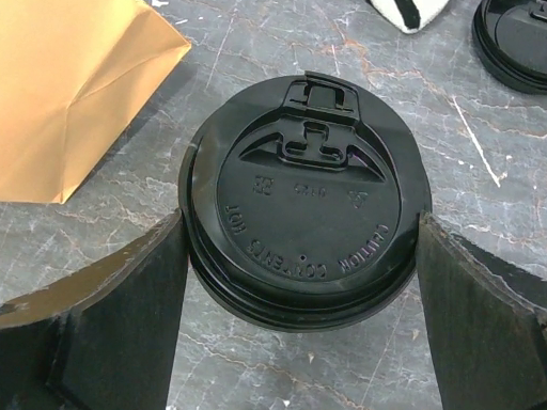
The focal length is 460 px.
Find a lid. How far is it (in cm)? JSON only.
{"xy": [306, 188], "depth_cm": 14.5}
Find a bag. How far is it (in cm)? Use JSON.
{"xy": [19, 54], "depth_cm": 17.1}
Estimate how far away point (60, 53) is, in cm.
18.1
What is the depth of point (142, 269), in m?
0.10
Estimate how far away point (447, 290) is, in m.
0.11
